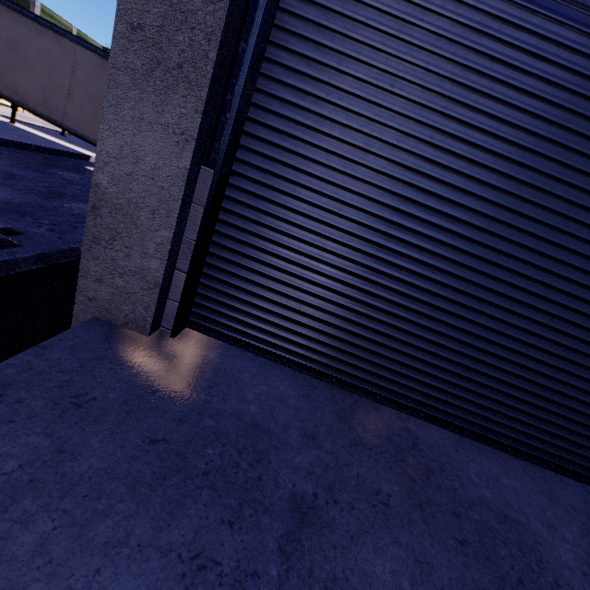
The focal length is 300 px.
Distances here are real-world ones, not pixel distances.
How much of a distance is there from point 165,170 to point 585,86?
9.94 feet

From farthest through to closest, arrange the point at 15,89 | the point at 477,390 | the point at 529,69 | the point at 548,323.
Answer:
the point at 15,89 → the point at 477,390 → the point at 548,323 → the point at 529,69

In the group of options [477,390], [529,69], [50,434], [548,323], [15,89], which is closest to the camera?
[50,434]

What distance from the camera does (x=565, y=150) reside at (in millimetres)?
2188

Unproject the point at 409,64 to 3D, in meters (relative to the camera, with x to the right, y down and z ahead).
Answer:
(0.83, -1.66, 2.13)

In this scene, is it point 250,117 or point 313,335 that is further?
point 313,335

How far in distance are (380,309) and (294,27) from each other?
7.47 ft

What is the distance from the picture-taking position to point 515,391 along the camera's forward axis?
280cm

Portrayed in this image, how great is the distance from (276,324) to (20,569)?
207cm

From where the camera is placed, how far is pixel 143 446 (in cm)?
168

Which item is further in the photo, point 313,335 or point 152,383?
point 313,335

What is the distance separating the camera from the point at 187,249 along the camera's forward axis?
251cm

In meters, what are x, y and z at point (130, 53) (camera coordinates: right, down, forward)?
(-1.09, -1.59, 1.95)

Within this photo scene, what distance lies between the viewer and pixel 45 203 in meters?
7.51

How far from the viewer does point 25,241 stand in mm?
2287

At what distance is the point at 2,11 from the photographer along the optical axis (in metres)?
9.30

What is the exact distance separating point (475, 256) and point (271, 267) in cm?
174

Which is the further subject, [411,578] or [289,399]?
[289,399]

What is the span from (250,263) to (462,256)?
1.83m

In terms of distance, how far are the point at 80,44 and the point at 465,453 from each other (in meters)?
14.2

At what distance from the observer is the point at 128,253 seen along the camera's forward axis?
7.78 ft

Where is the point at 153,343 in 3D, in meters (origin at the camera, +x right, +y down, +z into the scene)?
(-1.21, 0.42, 2.53)

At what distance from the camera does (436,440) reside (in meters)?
2.77
